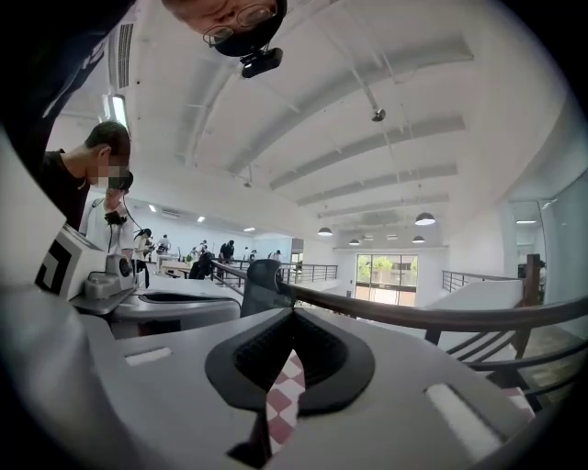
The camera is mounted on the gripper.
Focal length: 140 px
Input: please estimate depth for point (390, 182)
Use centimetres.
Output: 330.1 cm
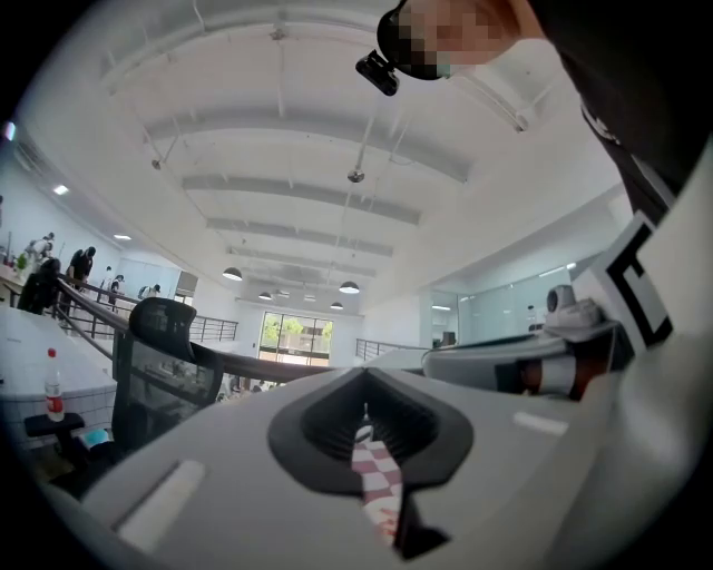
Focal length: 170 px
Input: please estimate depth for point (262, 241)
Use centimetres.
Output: 449.4 cm
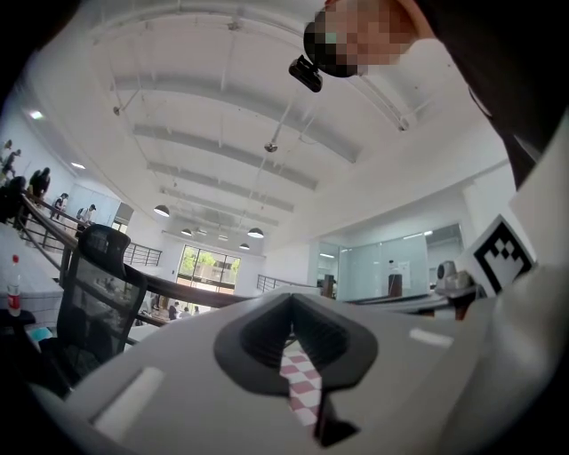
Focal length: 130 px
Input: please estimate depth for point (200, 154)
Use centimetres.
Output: 289.6 cm
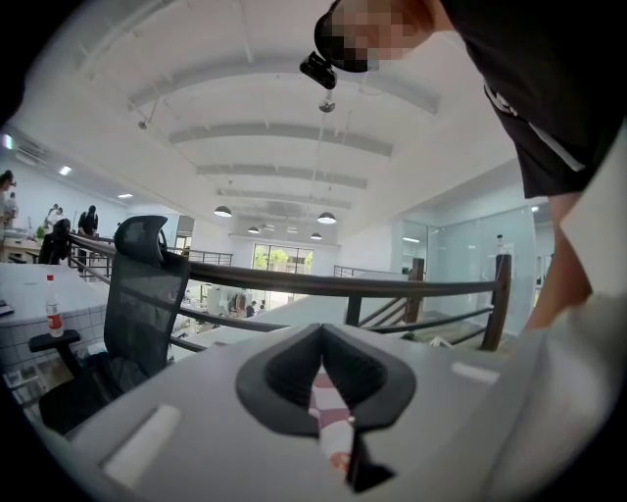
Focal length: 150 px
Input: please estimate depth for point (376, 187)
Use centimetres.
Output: 374.5 cm
